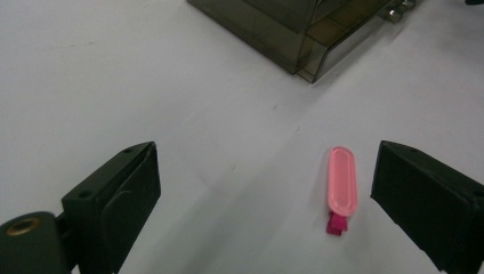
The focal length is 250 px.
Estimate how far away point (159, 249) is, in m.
0.124
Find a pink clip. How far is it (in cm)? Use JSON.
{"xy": [341, 174], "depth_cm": 14.4}
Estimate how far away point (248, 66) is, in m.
0.192
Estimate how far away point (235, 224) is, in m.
0.133
